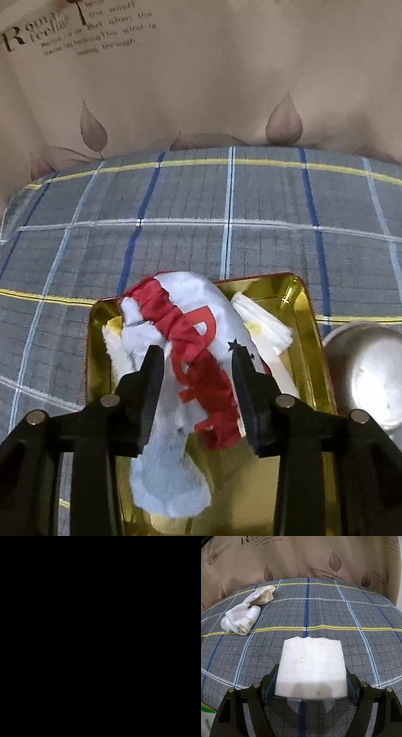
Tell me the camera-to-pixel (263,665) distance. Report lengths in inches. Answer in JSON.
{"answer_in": 4.8}
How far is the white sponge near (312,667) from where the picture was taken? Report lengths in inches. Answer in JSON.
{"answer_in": 3.6}
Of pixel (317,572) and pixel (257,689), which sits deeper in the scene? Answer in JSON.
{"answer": "pixel (317,572)"}
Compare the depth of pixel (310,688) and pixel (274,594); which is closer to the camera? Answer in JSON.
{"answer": "pixel (310,688)"}
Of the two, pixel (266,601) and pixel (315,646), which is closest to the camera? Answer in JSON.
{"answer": "pixel (315,646)"}
